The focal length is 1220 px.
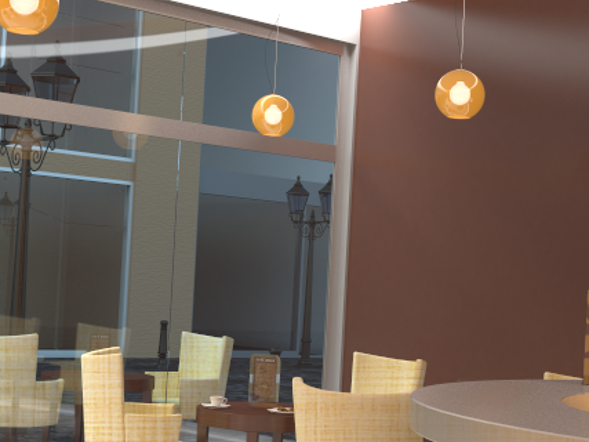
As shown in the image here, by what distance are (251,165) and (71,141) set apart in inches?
62.2

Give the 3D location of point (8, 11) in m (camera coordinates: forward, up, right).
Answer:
(5.40, 0.89, -1.22)

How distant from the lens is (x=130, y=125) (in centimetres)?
904

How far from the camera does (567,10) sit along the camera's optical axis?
337 inches

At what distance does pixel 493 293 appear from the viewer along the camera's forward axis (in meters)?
8.93

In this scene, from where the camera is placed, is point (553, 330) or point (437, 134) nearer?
point (553, 330)

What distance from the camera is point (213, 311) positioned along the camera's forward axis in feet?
31.1

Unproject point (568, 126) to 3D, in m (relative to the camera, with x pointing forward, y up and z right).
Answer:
(8.46, 0.66, 1.91)

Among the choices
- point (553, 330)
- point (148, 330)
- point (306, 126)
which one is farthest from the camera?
point (306, 126)

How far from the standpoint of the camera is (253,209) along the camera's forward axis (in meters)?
9.74

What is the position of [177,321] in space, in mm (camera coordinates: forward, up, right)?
(9280, -756, -879)

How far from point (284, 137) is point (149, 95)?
50.6 inches

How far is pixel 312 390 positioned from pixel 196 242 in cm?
402

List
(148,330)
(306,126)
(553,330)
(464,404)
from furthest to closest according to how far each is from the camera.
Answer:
(306,126), (148,330), (553,330), (464,404)

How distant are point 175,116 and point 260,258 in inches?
52.5

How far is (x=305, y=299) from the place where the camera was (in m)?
10.1

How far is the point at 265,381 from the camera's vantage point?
7.62m

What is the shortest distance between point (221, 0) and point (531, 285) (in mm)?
3202

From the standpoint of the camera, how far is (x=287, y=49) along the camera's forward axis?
393 inches

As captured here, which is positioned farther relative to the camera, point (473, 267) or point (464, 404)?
point (473, 267)

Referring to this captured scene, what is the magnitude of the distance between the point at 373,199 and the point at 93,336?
262 cm

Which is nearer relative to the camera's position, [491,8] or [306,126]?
[491,8]

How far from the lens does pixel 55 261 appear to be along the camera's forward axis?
28.4 ft
